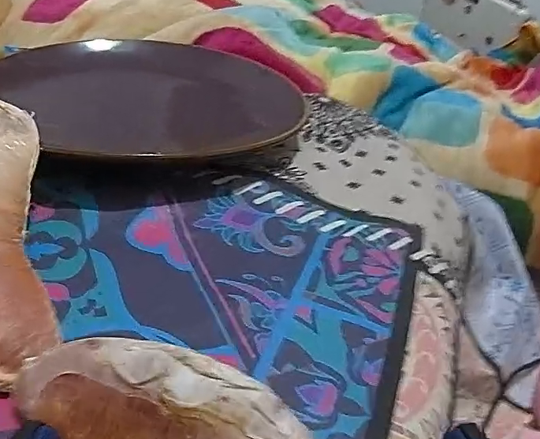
Operator: What is the distance between the camera and the point at (x=0, y=364) in inches?
Robot: 4.5
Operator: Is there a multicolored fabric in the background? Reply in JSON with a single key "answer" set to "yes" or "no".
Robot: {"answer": "yes"}
Operator: Do you think the point at (x=11, y=129) or the point at (x=197, y=429) is closer to the camera?
Robot: point at (x=197, y=429)
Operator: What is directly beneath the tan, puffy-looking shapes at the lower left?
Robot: A colorful patterned surface
Operator: I'd like to know how much farther the plate located at (x=138, y=106) is than the point at (x=397, y=204) from where the camera is. In inches, please.
Robot: 1.5
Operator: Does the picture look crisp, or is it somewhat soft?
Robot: Somewhat soft and blurry
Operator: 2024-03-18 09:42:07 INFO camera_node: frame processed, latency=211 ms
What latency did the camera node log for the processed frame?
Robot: 211 ms
